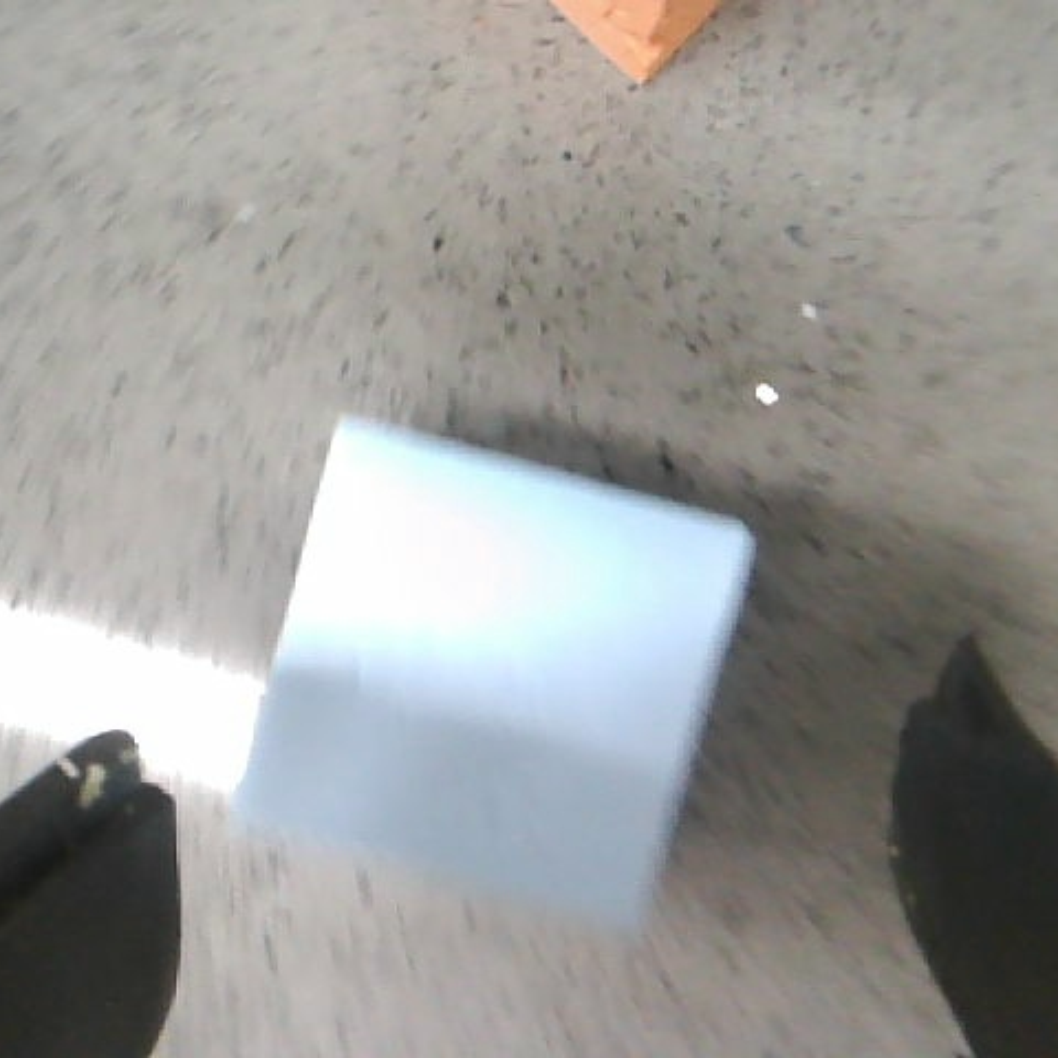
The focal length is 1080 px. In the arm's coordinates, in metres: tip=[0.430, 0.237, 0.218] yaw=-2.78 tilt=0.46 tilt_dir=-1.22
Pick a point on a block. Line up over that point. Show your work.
Block: at (499, 684)
Spot straight below the gripper: (530, 763)
Offset right in the picture ≈ -0.004 m
Offset up in the picture ≈ 0.010 m
Picture right, in the arm's axes = (cos(yaw), sin(yaw)) = (cos(-2.78), sin(-2.78)) = (-0.935, -0.354)
Picture up, in the arm's axes = (-sin(yaw), cos(yaw)) = (0.354, -0.935)
Move = offset right · picture right + offset up · picture up = -0.004 · (-0.935, -0.354) + 0.010 · (0.354, -0.935) = (0.007, -0.008) m
Goal = tip + move = (0.430, 0.237) + (0.007, -0.008) = (0.437, 0.229) m
Length of the move = √(0.007² + (-0.008)²) = 0.011 m
Lined up already (within 0.02 m)? 0.011 < 0.02, so yes
